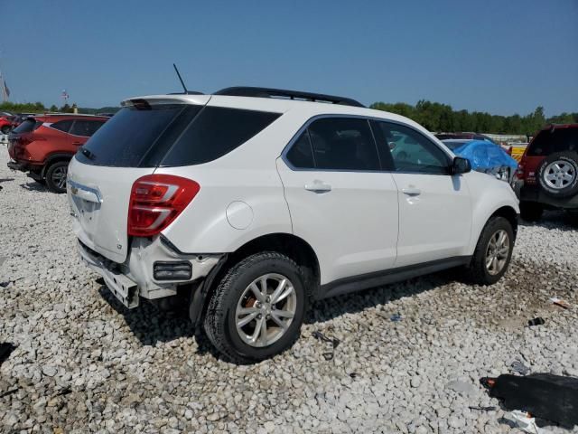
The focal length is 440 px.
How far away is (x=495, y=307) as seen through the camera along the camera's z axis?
4.40m

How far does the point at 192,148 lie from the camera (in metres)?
2.83

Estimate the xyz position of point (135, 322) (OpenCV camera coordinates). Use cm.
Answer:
(-130, 89, 374)

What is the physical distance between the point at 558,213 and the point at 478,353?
7347 mm

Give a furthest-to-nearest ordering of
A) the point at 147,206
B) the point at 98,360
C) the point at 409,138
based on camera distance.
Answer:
the point at 409,138
the point at 98,360
the point at 147,206

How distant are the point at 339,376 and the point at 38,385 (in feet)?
6.62

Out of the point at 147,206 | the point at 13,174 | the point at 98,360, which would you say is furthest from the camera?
the point at 13,174

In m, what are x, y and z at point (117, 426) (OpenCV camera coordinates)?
(-1.00, 1.22, 2.58)

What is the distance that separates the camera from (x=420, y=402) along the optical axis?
2891 mm

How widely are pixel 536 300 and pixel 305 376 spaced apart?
2.91m

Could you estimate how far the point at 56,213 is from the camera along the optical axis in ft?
26.2

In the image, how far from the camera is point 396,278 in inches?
155

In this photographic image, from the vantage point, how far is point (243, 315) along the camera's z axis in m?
3.04

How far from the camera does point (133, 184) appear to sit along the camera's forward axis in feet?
8.91

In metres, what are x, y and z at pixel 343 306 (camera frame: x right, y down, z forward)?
(0.52, 0.85, 4.25)

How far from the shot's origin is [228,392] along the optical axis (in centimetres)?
291

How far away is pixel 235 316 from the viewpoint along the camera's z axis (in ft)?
9.74

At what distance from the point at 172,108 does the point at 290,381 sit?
205 centimetres

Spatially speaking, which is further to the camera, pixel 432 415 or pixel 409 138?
pixel 409 138

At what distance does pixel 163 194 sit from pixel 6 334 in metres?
1.98

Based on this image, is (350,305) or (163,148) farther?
(350,305)

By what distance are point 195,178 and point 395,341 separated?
2143mm

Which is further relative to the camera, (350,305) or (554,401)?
(350,305)
